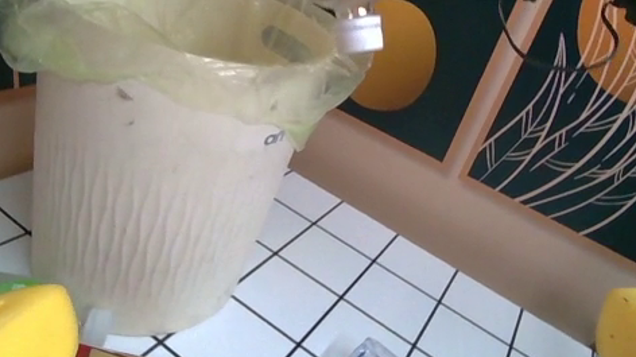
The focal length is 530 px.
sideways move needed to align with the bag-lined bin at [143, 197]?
Close to 0.152 m to the left.
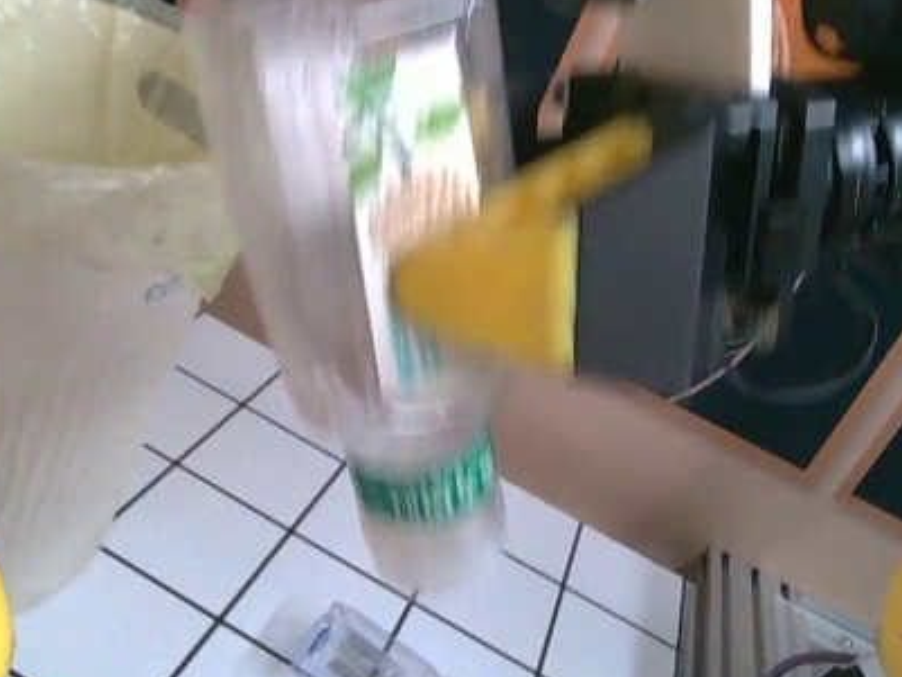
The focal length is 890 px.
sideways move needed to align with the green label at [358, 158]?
Close to 0.017 m to the left.
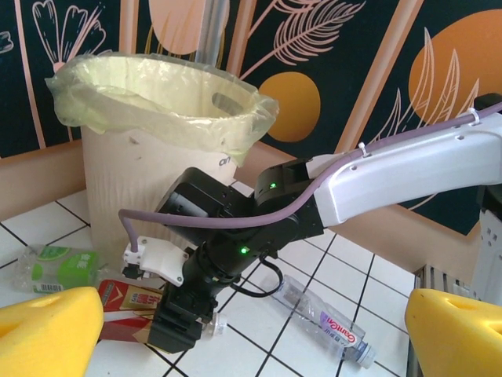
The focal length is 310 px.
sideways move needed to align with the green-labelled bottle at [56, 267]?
Close to 0.274 m to the left.
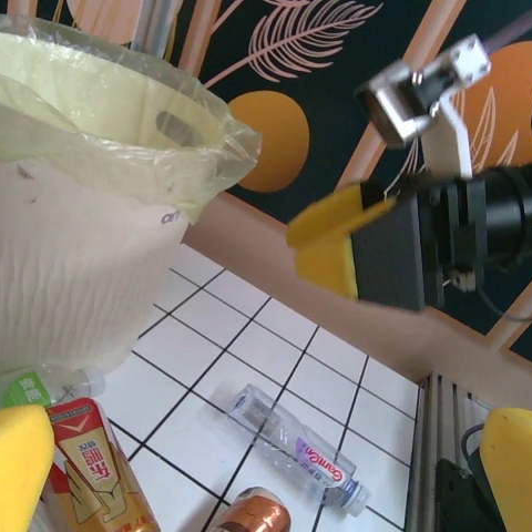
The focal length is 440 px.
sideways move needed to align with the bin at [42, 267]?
Close to 0.192 m to the left.
